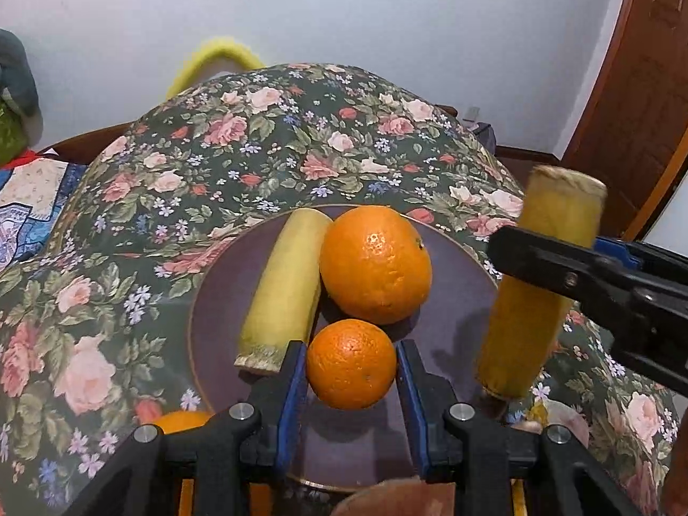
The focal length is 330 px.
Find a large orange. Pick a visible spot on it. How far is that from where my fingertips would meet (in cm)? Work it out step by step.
Where the fingertips would meet: at (353, 352), depth ≈ 13.1 cm
Large orange: at (375, 261), depth ≈ 16.0 cm
Ahead = object depth − fingertip depth = 16.0 − 13.1 = 2.9 cm
Right of the fingertips ≈ 1.1 cm
Down from the fingertips ≈ -3.7 cm
Distance = √(ahead² + right² + down²) = √(2.9² + 1.1² + (-3.7)²) = 4.8 cm
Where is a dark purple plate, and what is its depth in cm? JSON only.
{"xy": [348, 450], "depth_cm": 14.0}
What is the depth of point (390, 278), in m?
0.161
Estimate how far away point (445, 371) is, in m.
0.177
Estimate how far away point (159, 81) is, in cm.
99.1
